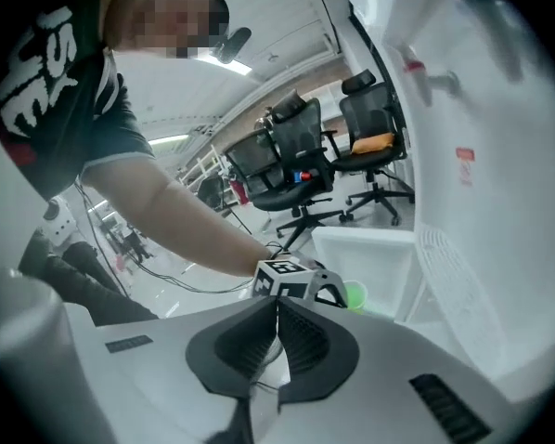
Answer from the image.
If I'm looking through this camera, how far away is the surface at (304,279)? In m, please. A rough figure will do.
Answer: 0.19 meters from the camera.
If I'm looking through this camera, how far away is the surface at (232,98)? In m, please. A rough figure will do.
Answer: 2.65 meters from the camera.
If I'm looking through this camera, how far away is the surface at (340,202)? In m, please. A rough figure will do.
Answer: 1.47 meters from the camera.
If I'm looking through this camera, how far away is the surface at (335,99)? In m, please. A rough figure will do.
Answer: 2.06 meters from the camera.
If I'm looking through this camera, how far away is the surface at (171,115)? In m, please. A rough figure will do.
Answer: 2.18 meters from the camera.
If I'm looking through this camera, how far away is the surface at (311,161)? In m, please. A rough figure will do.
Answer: 1.00 meters from the camera.
